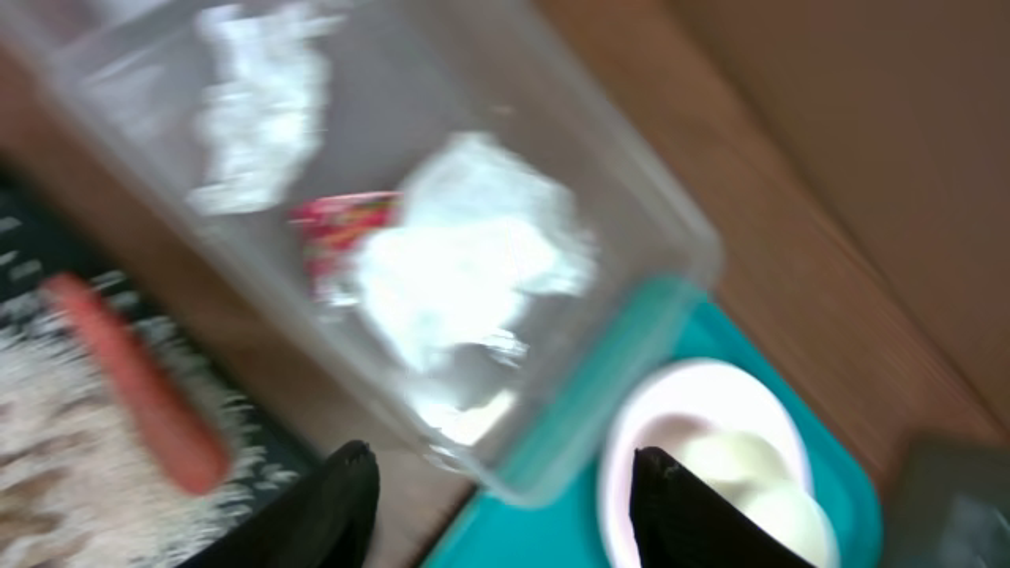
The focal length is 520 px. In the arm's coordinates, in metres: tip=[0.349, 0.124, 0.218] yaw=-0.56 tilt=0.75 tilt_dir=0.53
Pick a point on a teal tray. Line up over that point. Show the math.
Teal tray: at (499, 535)
Going straight down, the gripper lands at: (351, 409)
Offset right in the image ≈ 0.094 m
Offset up in the image ≈ -0.078 m
Image right, in the arm's axes = (cos(yaw), sin(yaw)) = (cos(-0.56), sin(-0.56)) = (0.847, -0.531)
Image up, in the arm's axes = (-sin(yaw), cos(yaw)) = (0.531, 0.847)
Move = offset right × image right + offset up × image up = 0.094 × (0.847, -0.531) + (-0.078) × (0.531, 0.847) = (0.038, -0.116) m
Target = tip + move = (0.349, 0.124) + (0.038, -0.116) = (0.387, 0.008) m
Length of the move = √(0.038² + (-0.116)²) = 0.122 m
Lined up before moving (within 0.02 m)? 0.122 ≥ 0.02, so no
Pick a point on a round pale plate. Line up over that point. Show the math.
Round pale plate: at (699, 396)
Going straight down, the gripper lands at: (351, 409)
Offset right in the image ≈ 0.247 m
Offset up in the image ≈ 0.006 m
Image right, in the arm's axes = (cos(yaw), sin(yaw)) = (cos(-0.56), sin(-0.56)) = (0.847, -0.531)
Image up, in the arm's axes = (-sin(yaw), cos(yaw)) = (0.531, 0.847)
Move = offset right × image right + offset up × image up = 0.247 × (0.847, -0.531) + 0.006 × (0.531, 0.847) = (0.212, -0.126) m
Target = tip + move = (0.349, 0.124) + (0.212, -0.126) = (0.561, -0.002) m
Length of the move = √(0.212² + (-0.126)²) = 0.247 m
Lined up before moving (within 0.02 m)? 0.247 ≥ 0.02, so no
